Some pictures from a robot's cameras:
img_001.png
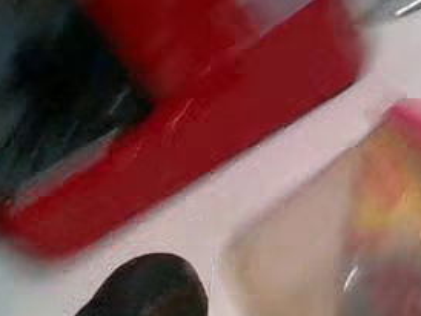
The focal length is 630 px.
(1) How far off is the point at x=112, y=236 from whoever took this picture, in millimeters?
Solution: Along the camera's viewing axis, the point at x=112, y=236 is 384 millimetres out.
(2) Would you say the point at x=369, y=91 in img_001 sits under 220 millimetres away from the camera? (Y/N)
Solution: N
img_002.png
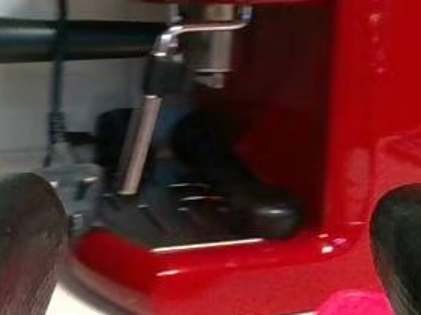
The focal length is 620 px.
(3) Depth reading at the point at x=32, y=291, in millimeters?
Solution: The range from the camera to the point at x=32, y=291 is 82 millimetres.
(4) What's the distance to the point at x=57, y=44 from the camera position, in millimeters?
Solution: Looking through the camera, the point at x=57, y=44 is about 364 millimetres away.
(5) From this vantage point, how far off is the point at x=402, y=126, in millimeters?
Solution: The point at x=402, y=126 sits 354 millimetres from the camera.
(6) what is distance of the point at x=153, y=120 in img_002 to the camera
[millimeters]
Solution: Measured from the camera, the point at x=153, y=120 in img_002 is 329 millimetres away.
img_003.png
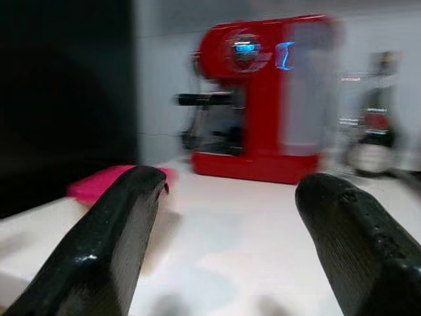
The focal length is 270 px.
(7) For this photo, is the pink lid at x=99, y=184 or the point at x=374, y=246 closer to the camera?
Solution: Of the pink lid at x=99, y=184 and the point at x=374, y=246, the one in front from the camera's view is the point at x=374, y=246.
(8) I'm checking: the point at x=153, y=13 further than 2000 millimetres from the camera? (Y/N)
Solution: N
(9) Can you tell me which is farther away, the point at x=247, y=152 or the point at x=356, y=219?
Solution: In terms of distance to the camera, between the point at x=247, y=152 and the point at x=356, y=219 the larger belongs to the point at x=247, y=152.
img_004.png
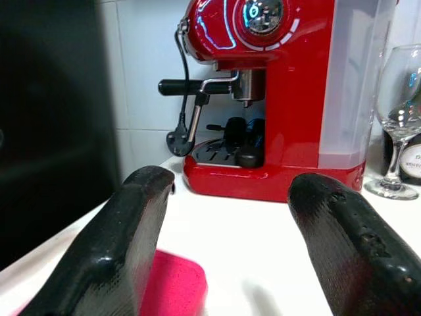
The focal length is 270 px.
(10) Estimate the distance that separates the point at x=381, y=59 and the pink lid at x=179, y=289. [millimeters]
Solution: The estimated distance from the pink lid at x=179, y=289 to the point at x=381, y=59 is 333 millimetres.
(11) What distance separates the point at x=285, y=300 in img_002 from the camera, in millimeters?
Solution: By my estimate, the point at x=285, y=300 in img_002 is 353 millimetres from the camera.
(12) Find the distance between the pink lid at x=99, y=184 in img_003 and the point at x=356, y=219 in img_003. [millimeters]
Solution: The distance separating the pink lid at x=99, y=184 in img_003 and the point at x=356, y=219 in img_003 is roughly 196 millimetres.
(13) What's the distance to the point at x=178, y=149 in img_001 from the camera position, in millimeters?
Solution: By my estimate, the point at x=178, y=149 in img_001 is 354 millimetres from the camera.
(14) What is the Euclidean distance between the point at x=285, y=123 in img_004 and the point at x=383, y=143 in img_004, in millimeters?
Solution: Between the point at x=285, y=123 in img_004 and the point at x=383, y=143 in img_004, the distance is 194 millimetres.
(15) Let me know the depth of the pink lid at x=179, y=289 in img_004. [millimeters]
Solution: The distance from the camera to the pink lid at x=179, y=289 in img_004 is 154 millimetres.
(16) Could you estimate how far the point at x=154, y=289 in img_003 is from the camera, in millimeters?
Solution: The point at x=154, y=289 in img_003 lies at roughly 196 millimetres from the camera.
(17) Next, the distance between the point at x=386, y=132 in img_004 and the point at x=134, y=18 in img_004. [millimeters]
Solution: The point at x=386, y=132 in img_004 and the point at x=134, y=18 in img_004 are 562 millimetres apart.
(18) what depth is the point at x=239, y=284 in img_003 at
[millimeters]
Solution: The camera depth at the point at x=239, y=284 in img_003 is 202 millimetres.
